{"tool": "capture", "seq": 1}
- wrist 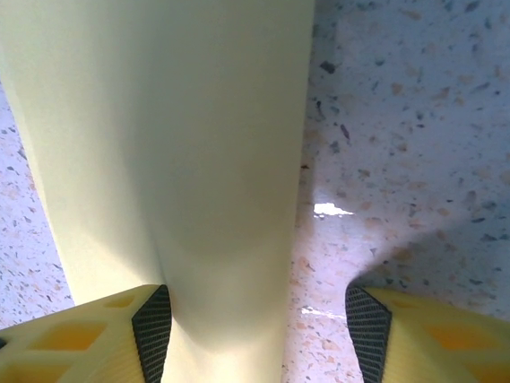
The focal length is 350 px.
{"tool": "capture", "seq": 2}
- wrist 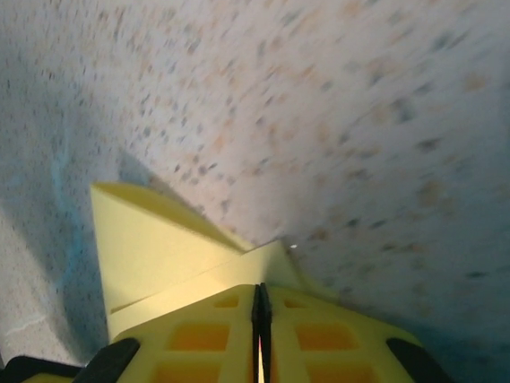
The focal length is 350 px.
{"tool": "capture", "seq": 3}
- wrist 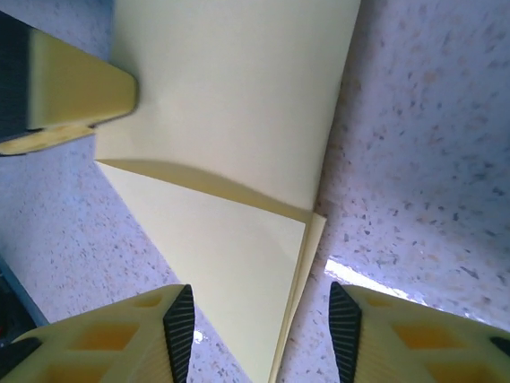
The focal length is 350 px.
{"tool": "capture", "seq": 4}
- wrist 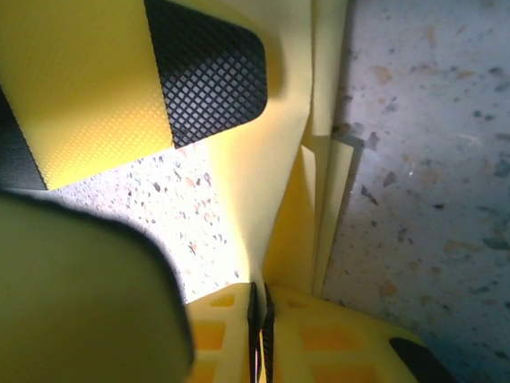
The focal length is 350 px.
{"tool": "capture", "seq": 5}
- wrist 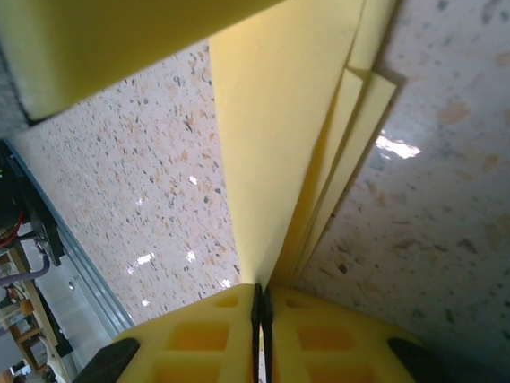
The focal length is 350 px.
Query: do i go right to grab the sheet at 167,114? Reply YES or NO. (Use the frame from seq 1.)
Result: NO
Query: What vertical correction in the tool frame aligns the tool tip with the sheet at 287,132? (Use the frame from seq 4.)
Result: up 4.8 cm
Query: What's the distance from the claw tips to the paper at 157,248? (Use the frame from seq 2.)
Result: around 4.3 cm
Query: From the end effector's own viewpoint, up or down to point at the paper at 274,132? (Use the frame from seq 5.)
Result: up
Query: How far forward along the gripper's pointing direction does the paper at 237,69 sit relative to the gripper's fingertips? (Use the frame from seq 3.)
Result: around 7.1 cm
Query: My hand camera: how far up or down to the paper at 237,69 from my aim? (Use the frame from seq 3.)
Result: up 4.7 cm
